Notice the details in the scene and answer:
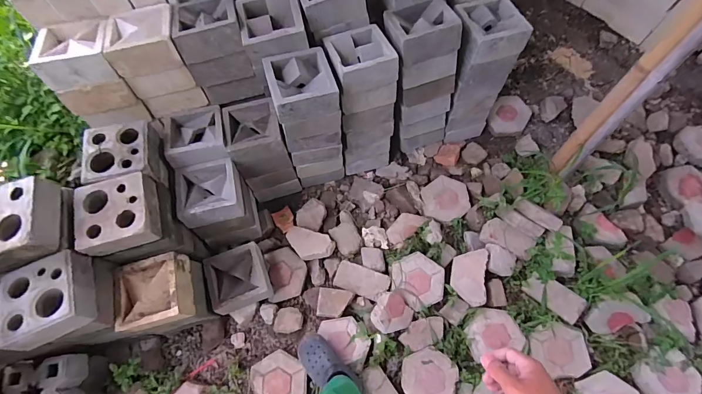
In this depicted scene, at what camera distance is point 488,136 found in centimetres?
167.7

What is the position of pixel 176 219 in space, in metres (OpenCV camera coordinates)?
(-0.584, 0.076, 1.199)

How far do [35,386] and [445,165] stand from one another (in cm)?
165.8

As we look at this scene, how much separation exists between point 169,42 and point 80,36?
0.300 metres

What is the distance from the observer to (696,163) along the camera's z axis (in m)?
1.606

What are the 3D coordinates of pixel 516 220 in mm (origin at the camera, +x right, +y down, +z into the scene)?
(676, 95, 1467)

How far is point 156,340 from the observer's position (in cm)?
131.5

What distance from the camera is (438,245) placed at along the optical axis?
1471 millimetres

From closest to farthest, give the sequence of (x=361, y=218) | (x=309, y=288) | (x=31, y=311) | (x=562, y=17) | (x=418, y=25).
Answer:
(x=31, y=311) < (x=418, y=25) < (x=309, y=288) < (x=361, y=218) < (x=562, y=17)

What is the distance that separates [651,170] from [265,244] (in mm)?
1692

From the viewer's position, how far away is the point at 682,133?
5.336ft

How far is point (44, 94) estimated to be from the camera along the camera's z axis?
1.592m

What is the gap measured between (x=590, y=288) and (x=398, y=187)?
832mm

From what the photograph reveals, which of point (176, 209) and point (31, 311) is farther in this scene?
point (176, 209)

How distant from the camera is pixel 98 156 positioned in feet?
3.728

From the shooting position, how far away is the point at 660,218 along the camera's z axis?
1.561 m

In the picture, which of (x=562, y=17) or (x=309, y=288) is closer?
(x=309, y=288)

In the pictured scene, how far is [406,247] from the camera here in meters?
1.480

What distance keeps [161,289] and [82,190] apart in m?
0.376

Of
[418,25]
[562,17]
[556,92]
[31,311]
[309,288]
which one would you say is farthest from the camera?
[562,17]

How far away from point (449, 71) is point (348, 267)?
820 mm

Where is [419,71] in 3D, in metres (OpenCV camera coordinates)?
(0.234, -0.429, 1.229)

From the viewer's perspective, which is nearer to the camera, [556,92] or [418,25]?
[418,25]
